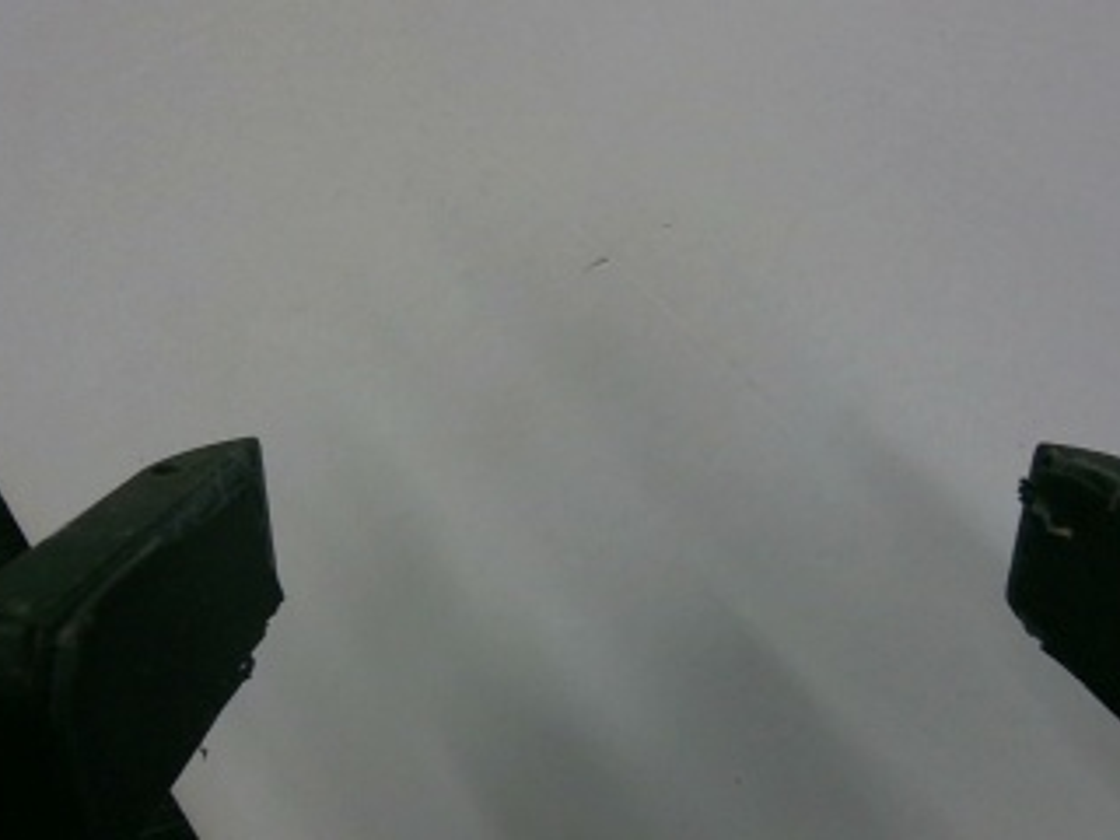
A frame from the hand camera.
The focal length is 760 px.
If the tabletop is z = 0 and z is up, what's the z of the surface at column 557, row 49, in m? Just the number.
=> 0.000
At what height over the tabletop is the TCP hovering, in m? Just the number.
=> 0.034
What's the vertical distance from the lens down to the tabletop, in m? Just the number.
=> 0.138
